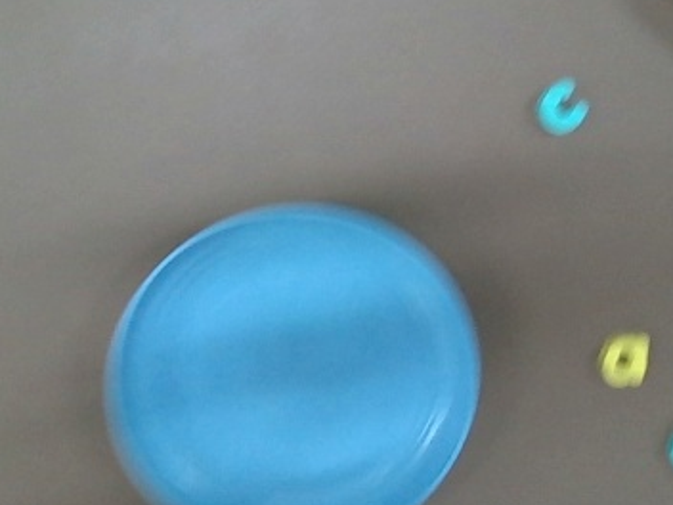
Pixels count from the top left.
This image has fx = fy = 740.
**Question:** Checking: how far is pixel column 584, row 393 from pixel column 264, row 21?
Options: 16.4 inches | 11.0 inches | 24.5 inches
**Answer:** 11.0 inches

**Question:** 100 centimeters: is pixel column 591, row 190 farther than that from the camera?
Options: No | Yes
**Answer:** No

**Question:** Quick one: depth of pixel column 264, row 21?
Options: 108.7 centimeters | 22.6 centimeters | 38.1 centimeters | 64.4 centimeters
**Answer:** 38.1 centimeters

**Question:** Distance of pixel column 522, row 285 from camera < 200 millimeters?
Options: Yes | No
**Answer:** No

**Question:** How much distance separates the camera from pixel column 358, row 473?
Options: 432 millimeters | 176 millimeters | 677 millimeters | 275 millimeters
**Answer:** 432 millimeters

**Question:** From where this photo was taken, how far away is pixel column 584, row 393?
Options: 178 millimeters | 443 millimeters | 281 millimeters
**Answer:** 443 millimeters

